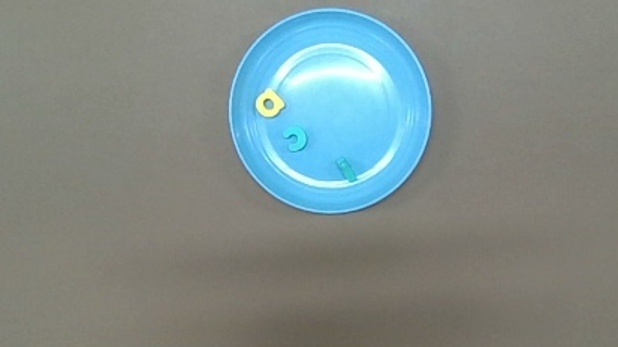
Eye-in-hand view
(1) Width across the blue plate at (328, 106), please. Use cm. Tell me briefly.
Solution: For the blue plate at (328, 106), the width is 19.8 centimetres.
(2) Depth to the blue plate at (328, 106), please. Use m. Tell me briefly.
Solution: The blue plate at (328, 106) sits 0.583 metres from the camera.
